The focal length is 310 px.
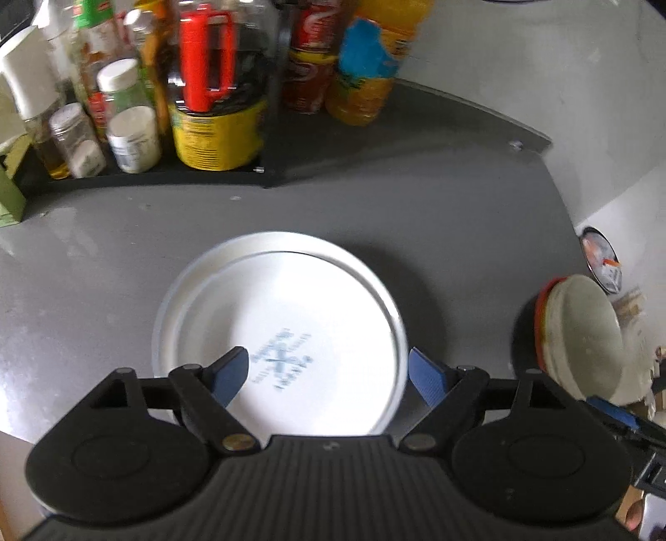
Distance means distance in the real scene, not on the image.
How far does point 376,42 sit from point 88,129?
0.34 meters

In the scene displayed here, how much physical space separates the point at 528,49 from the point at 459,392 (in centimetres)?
55.3

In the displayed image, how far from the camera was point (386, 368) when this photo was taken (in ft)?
0.83

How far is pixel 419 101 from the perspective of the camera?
1.453 ft

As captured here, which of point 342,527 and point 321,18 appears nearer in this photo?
point 342,527

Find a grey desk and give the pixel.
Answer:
(416, 199)

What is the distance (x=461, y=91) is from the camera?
43.4cm

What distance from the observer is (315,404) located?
10.00 inches

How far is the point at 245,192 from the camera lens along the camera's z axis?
32.7cm

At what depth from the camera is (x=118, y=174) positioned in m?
0.27

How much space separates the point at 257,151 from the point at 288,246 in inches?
4.62

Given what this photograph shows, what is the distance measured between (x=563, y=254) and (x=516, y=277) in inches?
6.70

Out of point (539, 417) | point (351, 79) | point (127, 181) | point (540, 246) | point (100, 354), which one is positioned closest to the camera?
point (539, 417)

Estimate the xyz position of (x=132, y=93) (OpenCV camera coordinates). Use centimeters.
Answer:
(-19.4, -17.9, 22.0)

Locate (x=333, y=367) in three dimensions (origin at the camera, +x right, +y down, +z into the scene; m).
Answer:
(0.002, 0.081, 0.271)

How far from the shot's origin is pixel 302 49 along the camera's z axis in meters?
0.30

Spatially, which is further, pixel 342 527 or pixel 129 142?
pixel 129 142

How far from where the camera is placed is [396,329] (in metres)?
0.26
